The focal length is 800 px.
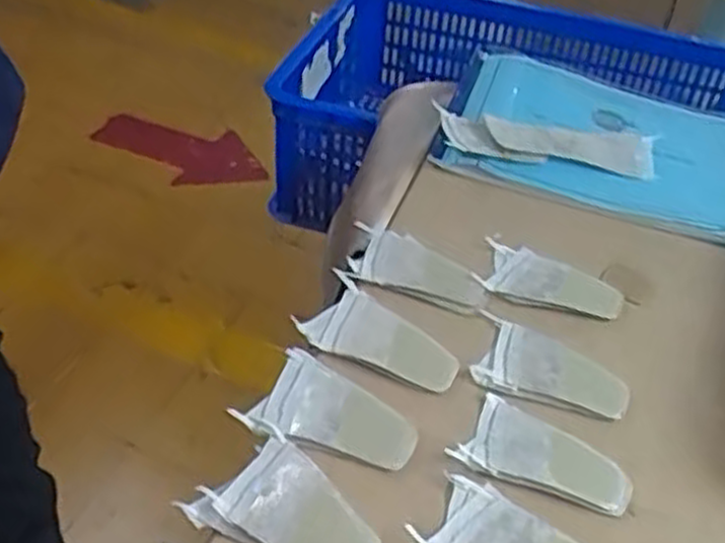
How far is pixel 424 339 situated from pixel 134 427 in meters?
0.895

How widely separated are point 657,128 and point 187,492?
2.774 feet

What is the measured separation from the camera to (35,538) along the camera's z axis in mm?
358

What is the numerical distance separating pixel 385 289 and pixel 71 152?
56.05 inches

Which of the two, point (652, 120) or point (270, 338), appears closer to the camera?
point (652, 120)

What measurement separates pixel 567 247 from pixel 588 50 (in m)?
0.548

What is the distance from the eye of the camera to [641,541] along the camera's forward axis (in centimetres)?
43.7

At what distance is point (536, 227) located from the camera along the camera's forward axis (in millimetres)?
624

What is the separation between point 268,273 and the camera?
4.995ft

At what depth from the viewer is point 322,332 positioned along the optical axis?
1.753 feet

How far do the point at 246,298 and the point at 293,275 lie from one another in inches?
3.82

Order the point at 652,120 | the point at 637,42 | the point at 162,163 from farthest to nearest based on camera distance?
the point at 162,163 → the point at 637,42 → the point at 652,120

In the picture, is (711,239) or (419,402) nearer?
(419,402)

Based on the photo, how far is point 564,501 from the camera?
1.466ft

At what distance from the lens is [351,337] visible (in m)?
0.528

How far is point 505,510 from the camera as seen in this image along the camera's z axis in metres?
0.440

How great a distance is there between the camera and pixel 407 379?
0.510 m

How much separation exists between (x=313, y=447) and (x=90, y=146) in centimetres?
153.1

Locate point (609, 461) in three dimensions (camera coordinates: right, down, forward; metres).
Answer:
(0.145, 0.112, 0.466)

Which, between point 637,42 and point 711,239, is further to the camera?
point 637,42

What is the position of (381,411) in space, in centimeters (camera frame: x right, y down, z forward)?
(1.2, 8.4, 48.2)

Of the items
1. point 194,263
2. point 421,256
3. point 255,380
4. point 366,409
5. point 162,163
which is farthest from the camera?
point 162,163

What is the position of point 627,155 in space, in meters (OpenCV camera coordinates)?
(0.230, -0.101, 0.688)
